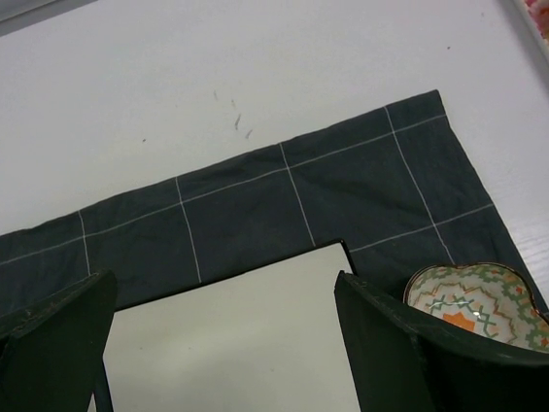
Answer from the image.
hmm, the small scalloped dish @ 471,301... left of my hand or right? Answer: right
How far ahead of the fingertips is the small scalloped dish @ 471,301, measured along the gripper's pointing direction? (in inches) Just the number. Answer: 2.3
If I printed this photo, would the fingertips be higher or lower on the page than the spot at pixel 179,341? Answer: Higher.
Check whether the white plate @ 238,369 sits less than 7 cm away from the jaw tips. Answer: No.
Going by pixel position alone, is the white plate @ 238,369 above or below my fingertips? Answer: Below.
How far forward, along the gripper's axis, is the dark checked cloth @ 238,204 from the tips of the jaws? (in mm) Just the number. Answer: 155
